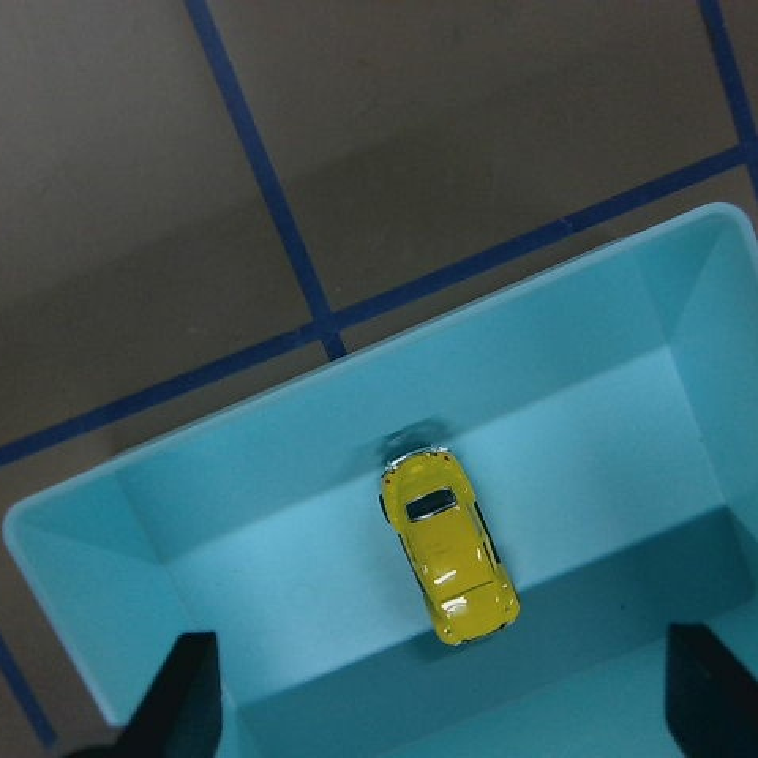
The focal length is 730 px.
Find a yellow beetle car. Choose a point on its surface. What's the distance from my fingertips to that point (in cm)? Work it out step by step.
Where the fingertips would meet: pixel (439, 648), depth ≈ 16.0 cm
Yellow beetle car: pixel (428, 498), depth ≈ 35.9 cm
Ahead = object depth - fingertip depth = 35.9 - 16.0 = 19.9 cm
Right of the fingertips ≈ 0.8 cm
Down from the fingertips ≈ 0.1 cm
Straight-line distance = sqrt(ahead^2 + right^2 + down^2) = sqrt(19.9^2 + 0.8^2 + 0.1^2) = 19.9 cm
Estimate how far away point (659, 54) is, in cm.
36.6
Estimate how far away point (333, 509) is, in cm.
39.4
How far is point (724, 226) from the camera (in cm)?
28.8
